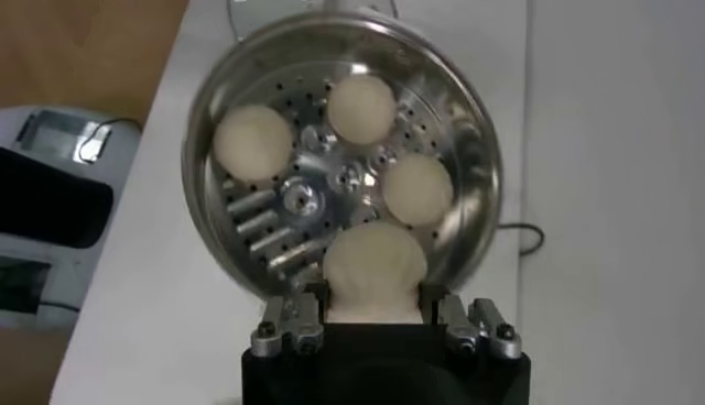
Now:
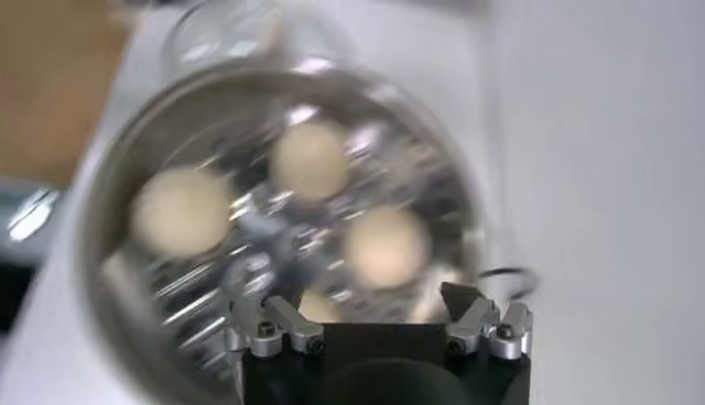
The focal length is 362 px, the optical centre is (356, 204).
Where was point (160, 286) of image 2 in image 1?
[231, 201]
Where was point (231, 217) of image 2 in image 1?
[291, 152]
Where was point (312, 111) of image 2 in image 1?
[365, 64]
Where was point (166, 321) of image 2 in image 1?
[238, 230]
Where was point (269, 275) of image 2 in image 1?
[317, 204]
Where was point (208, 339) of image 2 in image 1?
[269, 247]
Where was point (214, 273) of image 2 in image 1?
[272, 197]
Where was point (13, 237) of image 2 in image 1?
[80, 156]
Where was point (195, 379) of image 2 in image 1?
[258, 274]
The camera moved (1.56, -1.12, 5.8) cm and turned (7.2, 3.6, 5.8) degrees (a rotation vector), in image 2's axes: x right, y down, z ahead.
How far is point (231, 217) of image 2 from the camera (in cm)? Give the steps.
Match in image 1: (291, 152)
Lens distortion: small
Corrected for the turn = (291, 152) rotated by (-7.2, -3.6, -5.8) degrees = (265, 205)
Parallax in x = 265 - 231 = 34 px
Pixels from centre = 265 - 356 = -91 px
Depth = (focal length × move right - pixels from centre × move ahead) / parallax = (362 × 1.56 - (-91) × 5.8) / 34 = (564.72 - (-527.8)) / 34 = 1092.52 / 34 = 32.1 cm
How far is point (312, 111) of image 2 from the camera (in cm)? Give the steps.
Match in image 1: (365, 64)
Lens distortion: small
Corrected for the turn = (365, 64) rotated by (-7.2, -3.6, -5.8) degrees = (331, 115)
Parallax in x = 331 - 312 = 19 px
Pixels from centre = 331 - 356 = -25 px
Depth = (focal length × move right - pixels from centre × move ahead) / parallax = (362 × 1.56 - (-25) × 5.8) / 19 = (564.72 - (-145)) / 19 = 709.72 / 19 = 37.4 cm
